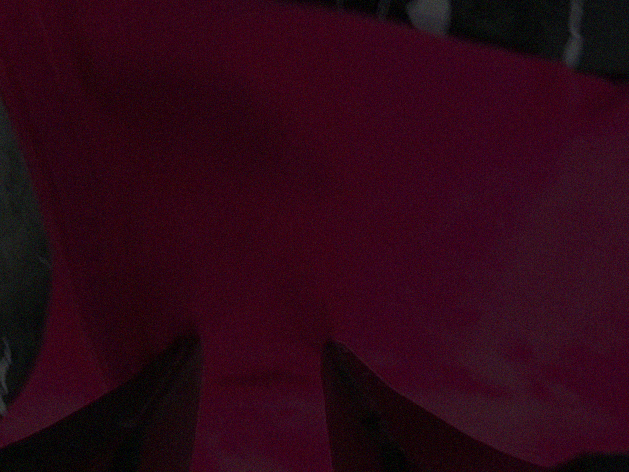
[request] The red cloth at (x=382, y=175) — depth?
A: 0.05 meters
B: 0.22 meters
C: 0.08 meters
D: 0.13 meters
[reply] D
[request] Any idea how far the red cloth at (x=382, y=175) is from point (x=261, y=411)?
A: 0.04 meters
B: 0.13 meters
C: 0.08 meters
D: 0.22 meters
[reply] C
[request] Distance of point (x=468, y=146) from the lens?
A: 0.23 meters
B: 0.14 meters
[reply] B
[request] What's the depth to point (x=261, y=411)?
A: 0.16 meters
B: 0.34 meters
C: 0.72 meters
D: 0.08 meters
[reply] A
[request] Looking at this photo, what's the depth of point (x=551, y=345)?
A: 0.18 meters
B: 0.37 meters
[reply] A
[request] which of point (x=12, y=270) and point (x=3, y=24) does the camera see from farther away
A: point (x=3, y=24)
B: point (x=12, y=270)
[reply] B
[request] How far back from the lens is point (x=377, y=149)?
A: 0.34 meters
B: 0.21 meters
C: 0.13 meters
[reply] C
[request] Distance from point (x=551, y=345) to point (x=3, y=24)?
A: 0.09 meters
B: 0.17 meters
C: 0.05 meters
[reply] B
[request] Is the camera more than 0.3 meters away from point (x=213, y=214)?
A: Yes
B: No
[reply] B
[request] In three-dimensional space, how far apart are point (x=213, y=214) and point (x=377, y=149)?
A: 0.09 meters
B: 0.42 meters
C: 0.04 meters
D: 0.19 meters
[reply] C
